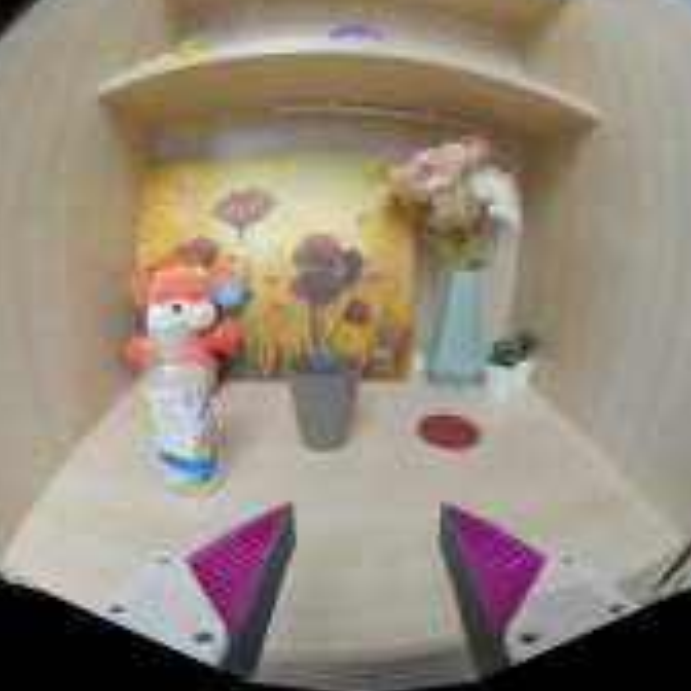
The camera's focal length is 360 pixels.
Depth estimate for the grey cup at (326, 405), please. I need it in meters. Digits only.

0.394

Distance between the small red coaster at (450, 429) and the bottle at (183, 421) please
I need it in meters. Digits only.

0.348

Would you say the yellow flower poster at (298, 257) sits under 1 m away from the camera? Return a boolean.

True

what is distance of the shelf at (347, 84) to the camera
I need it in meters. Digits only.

0.454

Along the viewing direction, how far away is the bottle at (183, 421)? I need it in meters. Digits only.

0.302

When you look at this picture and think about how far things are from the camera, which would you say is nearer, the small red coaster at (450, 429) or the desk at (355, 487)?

desk

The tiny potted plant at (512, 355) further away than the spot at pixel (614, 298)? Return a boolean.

True

